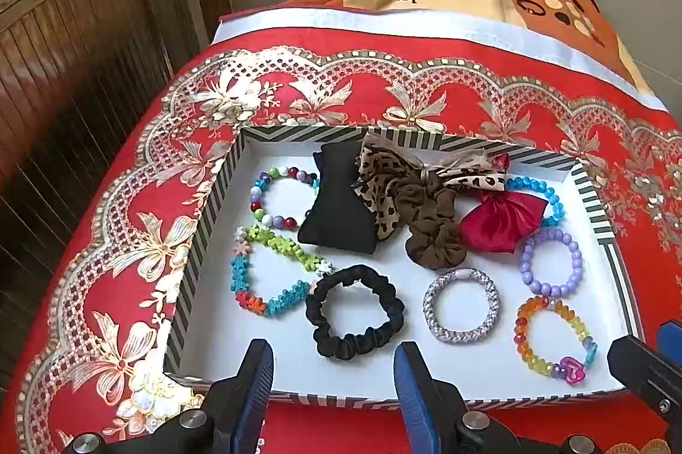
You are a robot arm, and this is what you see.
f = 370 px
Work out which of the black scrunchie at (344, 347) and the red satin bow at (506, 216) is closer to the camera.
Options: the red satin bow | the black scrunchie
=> the black scrunchie
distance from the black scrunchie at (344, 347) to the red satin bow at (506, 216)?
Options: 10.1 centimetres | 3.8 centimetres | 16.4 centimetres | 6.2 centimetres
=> 16.4 centimetres
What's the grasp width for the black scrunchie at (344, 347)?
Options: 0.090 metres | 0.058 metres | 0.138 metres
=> 0.058 metres
